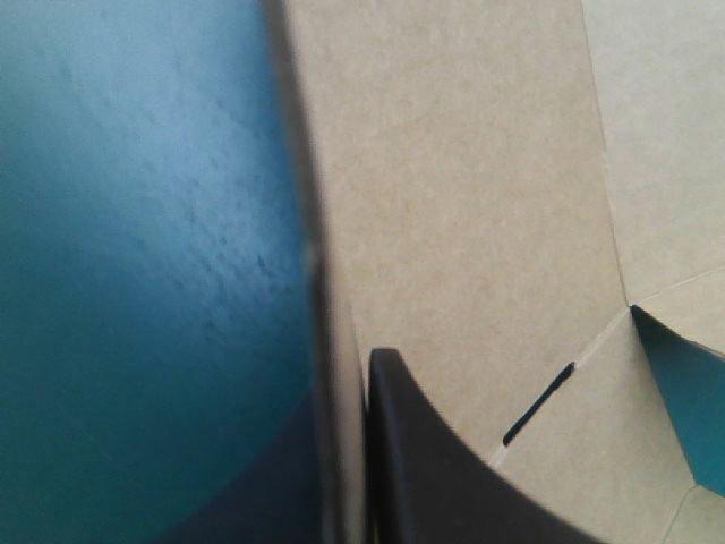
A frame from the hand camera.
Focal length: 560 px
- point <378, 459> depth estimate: 0.092 m.
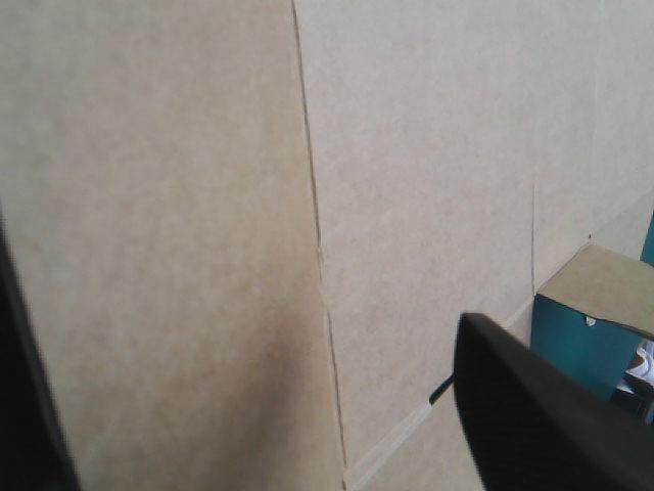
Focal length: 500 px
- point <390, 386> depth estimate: 0.207 m.
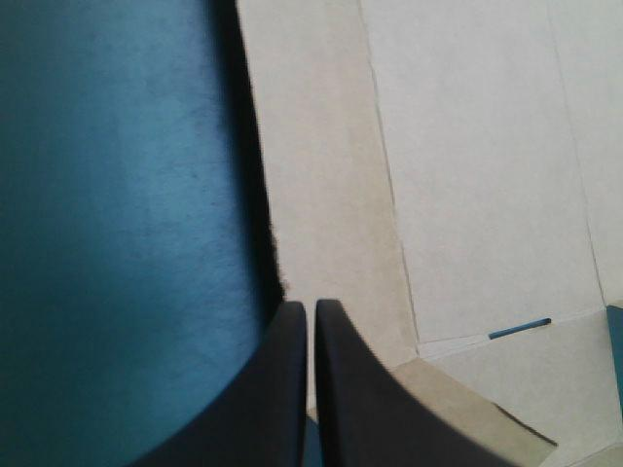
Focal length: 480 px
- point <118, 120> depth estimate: 0.250 m.
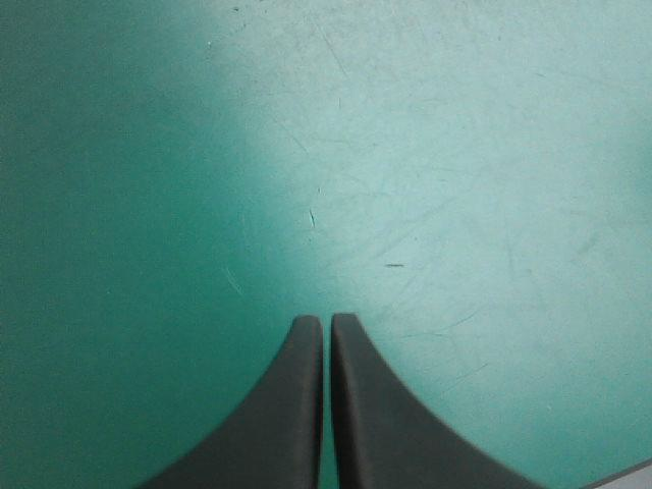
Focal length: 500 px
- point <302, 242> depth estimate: 0.264 m.
